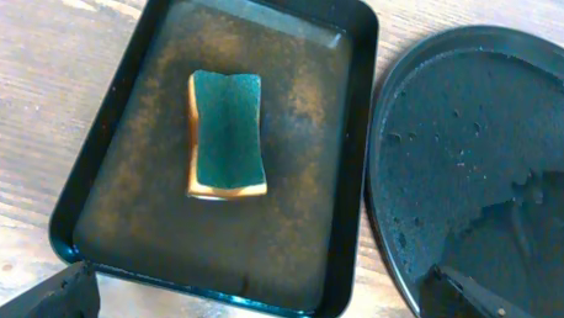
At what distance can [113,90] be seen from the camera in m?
0.26

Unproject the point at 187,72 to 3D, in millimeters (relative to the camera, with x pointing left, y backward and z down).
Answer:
(77, -321, -71)

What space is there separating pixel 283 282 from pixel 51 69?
0.769 feet

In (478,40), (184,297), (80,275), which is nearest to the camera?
(80,275)

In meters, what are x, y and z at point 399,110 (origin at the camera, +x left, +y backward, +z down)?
(-0.107, -0.370, -0.045)

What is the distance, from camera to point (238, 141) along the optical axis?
10.99 inches

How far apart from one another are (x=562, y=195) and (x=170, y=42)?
0.39m

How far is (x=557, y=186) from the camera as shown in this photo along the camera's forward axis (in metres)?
0.39

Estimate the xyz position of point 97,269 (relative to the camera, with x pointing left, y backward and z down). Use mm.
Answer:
(115, -245, 68)

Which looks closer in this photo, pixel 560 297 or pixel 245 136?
pixel 245 136

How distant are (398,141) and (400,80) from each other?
6.3 cm

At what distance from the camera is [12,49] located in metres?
0.29

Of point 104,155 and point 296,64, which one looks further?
point 296,64

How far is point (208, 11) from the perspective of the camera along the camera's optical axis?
348 millimetres

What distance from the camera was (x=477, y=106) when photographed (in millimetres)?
399

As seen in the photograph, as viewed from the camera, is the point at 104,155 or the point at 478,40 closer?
the point at 104,155

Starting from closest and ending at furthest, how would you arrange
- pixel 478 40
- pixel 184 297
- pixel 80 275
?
pixel 80 275 → pixel 184 297 → pixel 478 40

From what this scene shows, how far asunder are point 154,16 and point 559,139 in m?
0.41

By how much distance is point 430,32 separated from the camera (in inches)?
16.74

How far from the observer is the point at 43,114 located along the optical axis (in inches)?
10.91

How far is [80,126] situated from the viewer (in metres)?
0.28

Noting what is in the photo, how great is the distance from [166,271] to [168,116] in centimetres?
11.5

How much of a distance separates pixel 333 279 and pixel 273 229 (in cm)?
5.4
